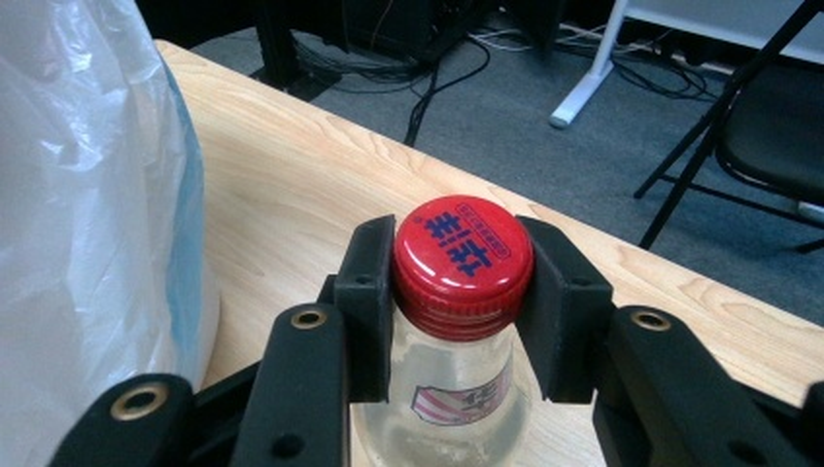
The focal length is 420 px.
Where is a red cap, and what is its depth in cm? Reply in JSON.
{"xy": [461, 265], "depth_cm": 8.3}
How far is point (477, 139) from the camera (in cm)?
141.6
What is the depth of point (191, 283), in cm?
20.2
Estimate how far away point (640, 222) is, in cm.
117.3
